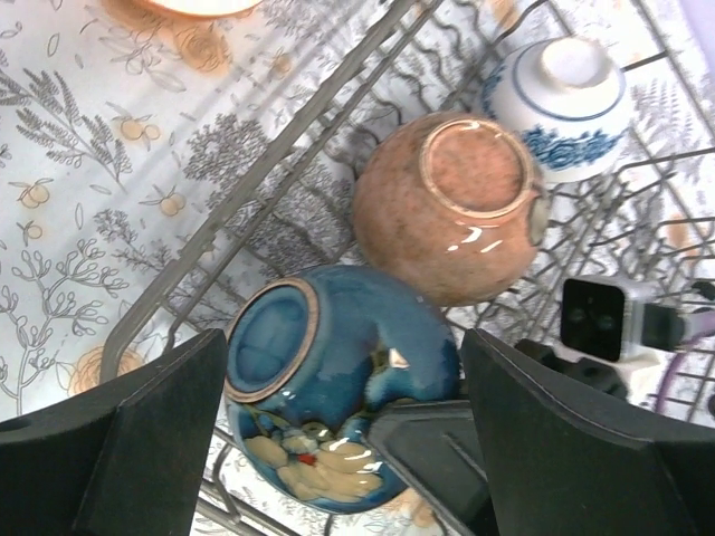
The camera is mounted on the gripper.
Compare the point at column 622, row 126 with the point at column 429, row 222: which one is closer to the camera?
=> point at column 429, row 222
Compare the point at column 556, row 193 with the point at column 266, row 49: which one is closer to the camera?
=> point at column 266, row 49
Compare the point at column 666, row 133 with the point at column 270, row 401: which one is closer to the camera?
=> point at column 270, row 401
